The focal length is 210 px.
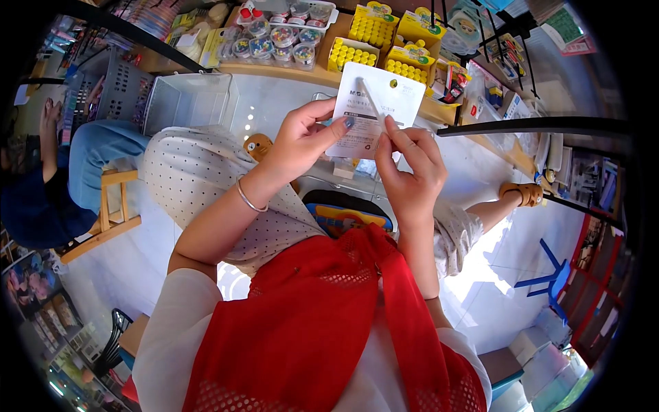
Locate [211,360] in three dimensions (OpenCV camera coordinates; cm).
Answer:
(-9.6, 14.1, 13.6)

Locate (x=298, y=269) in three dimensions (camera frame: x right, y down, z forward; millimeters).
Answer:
(-31, 102, 330)

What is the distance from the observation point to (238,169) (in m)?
0.36

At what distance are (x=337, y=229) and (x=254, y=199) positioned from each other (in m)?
0.30

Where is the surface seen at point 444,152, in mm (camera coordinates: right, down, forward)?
(490, -205, 692)

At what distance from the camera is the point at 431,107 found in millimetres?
568

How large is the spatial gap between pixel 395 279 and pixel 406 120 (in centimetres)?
19.4

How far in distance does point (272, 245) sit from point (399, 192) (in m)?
0.25

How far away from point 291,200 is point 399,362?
37.6 cm

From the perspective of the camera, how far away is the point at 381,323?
0.21 m

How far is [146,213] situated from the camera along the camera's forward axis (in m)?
0.81

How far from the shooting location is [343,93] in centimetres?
20.5

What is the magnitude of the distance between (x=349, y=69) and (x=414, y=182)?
134 millimetres

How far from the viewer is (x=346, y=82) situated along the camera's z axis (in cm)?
19.6

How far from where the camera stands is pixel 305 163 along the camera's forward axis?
9.19 inches

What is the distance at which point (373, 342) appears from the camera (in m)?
0.19

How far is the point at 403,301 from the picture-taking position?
0.21m

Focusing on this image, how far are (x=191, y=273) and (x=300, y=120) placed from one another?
0.857ft
